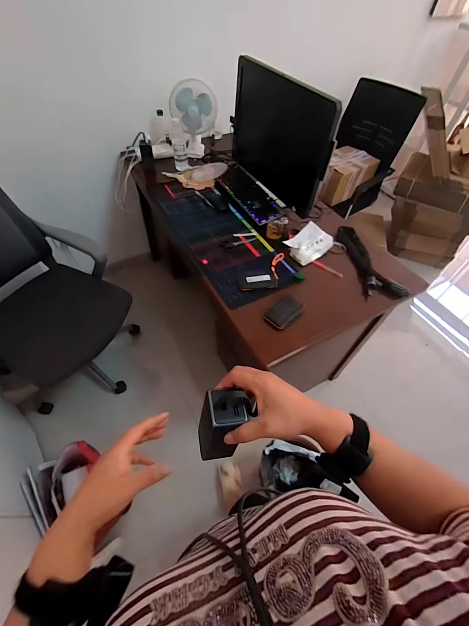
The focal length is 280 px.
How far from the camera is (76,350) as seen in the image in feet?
4.63

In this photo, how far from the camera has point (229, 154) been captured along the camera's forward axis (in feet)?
4.62

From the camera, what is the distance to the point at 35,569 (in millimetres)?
285

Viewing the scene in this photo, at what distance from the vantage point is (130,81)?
1.36m

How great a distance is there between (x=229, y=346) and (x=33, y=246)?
1004 mm

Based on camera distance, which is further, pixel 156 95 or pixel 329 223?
pixel 156 95

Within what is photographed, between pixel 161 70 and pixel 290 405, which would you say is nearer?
pixel 290 405

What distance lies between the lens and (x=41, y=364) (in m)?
1.35

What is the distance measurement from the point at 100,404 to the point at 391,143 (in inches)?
89.20

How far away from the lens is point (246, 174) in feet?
4.27

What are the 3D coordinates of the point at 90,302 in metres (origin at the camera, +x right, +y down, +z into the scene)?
(-0.710, -0.050, 1.400)

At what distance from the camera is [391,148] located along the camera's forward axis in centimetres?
177.3

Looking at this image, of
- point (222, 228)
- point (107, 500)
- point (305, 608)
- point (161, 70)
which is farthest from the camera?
point (161, 70)

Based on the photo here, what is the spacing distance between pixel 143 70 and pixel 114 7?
0.23 m

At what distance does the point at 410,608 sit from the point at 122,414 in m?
1.52

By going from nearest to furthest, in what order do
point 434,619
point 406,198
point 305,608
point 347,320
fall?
point 434,619
point 305,608
point 347,320
point 406,198

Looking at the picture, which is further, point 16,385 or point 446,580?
point 16,385

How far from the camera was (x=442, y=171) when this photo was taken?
166.7cm

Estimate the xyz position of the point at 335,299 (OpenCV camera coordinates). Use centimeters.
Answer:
(36.1, -4.9, 102.3)

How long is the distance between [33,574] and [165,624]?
16.5cm

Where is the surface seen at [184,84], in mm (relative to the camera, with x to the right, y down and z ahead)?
(-211, -955, 1192)

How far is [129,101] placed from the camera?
4.601 feet

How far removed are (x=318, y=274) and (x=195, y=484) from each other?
144.8cm
